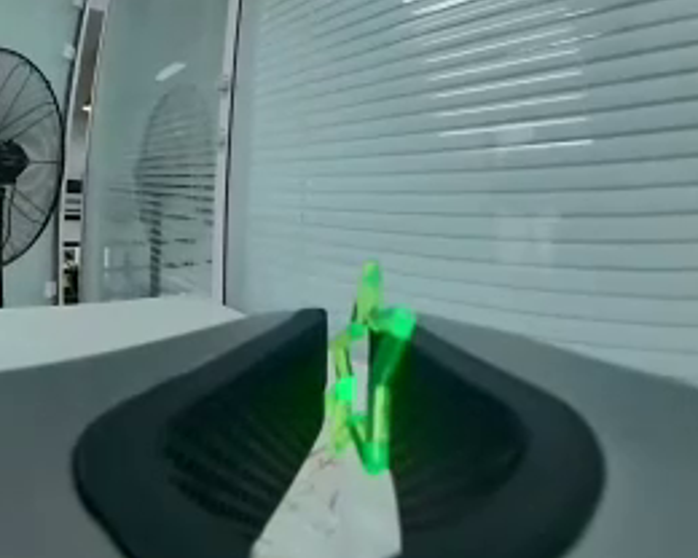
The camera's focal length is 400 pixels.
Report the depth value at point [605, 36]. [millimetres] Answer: 274 millimetres
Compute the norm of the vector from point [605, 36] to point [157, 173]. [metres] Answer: 0.916 metres
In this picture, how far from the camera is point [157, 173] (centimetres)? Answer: 88.2 centimetres
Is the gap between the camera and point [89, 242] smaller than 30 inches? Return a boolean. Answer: False
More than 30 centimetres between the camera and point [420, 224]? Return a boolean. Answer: True
